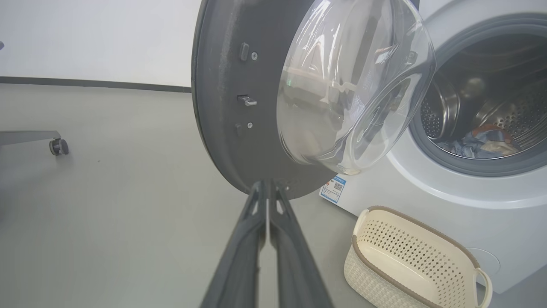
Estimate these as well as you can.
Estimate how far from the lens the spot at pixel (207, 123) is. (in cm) 22.3 cm
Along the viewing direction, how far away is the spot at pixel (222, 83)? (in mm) 197 mm
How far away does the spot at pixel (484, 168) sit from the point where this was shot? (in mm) 461 mm
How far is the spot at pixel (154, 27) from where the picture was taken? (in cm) 135.1 cm
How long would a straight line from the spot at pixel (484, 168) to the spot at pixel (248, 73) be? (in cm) 58.5 cm
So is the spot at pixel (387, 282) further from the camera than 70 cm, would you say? no
